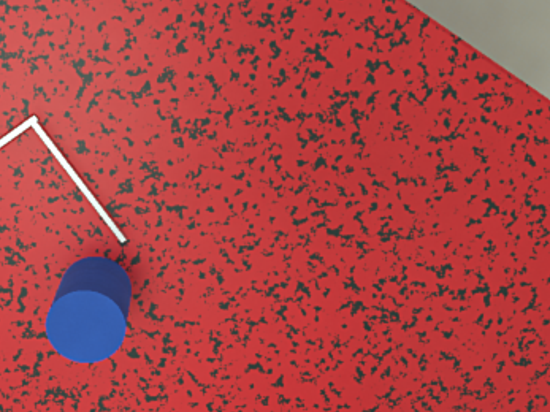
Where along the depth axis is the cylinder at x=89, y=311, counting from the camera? The estimated depth of the cylinder at x=89, y=311 from the camera is 278 millimeters.
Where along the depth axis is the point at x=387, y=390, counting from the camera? The estimated depth of the point at x=387, y=390 from the camera is 346 millimeters.
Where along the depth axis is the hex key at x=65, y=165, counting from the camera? The estimated depth of the hex key at x=65, y=165 from the camera is 293 millimeters.
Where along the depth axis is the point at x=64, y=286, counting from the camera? The estimated depth of the point at x=64, y=286 from the camera is 286 millimeters.
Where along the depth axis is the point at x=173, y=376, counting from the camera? The estimated depth of the point at x=173, y=376 from the camera is 331 millimeters.
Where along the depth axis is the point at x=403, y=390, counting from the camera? The estimated depth of the point at x=403, y=390 from the camera is 347 millimeters.
